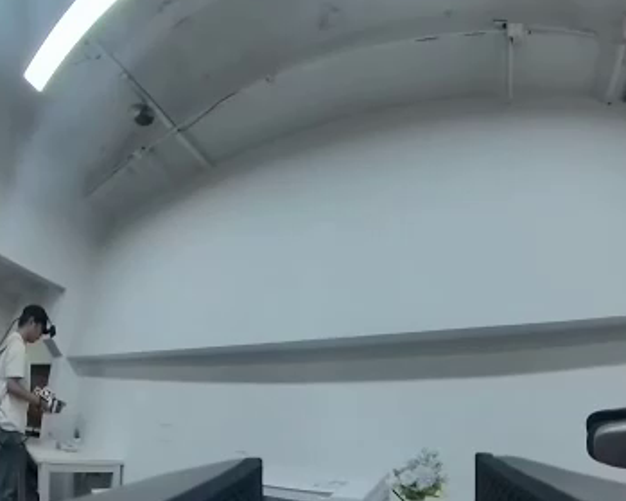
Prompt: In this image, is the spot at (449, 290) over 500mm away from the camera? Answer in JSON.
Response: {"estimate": true}

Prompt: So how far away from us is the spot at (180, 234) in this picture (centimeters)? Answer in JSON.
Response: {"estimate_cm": 201.2}

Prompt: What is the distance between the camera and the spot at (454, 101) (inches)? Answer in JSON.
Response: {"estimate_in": 63.0}

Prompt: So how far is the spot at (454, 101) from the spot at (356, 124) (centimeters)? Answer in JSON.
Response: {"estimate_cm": 65.7}

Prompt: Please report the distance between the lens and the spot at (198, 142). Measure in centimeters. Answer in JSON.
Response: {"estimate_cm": 220.5}

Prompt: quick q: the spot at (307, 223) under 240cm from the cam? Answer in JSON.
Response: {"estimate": true}

